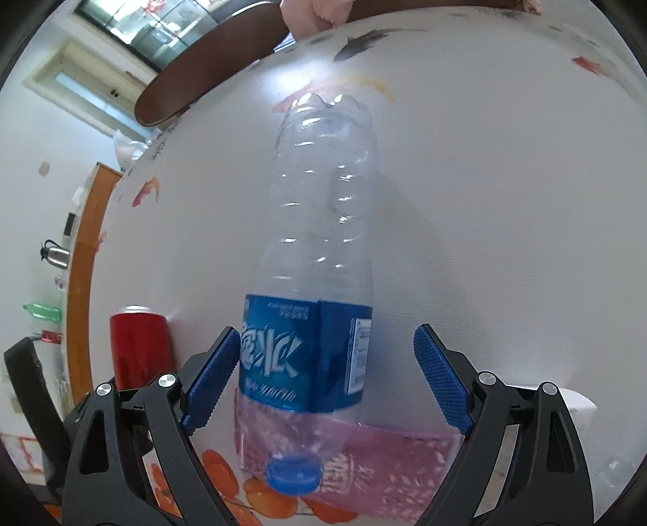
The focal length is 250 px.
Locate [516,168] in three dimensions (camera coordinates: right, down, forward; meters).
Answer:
(0.130, -0.065, 0.125)

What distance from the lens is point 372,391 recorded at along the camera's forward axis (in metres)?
0.130

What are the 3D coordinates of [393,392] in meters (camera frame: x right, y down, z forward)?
(0.038, 0.074, 0.125)

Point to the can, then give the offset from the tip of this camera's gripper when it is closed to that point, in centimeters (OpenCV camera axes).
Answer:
(139, 348), offset (-17.0, 4.0, 3.8)

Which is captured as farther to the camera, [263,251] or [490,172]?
[263,251]

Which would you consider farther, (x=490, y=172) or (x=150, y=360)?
(x=150, y=360)

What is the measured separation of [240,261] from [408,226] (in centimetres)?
13.0

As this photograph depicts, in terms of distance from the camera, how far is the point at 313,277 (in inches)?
3.97

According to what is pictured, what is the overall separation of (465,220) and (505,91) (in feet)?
0.491

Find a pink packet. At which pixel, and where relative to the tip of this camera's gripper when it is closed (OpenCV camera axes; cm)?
(388, 457), offset (3.5, 7.9, -1.8)

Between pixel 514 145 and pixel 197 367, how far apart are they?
0.758 feet

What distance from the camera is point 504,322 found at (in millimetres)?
111

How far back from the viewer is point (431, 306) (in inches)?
5.14

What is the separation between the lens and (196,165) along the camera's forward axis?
270mm

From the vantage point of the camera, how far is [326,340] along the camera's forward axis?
9.6cm

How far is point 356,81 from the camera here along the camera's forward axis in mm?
202

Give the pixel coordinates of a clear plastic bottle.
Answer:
[319,242]

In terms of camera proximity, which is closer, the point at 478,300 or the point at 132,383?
the point at 478,300

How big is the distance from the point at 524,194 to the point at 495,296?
0.239 feet

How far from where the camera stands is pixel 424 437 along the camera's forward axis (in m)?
0.108
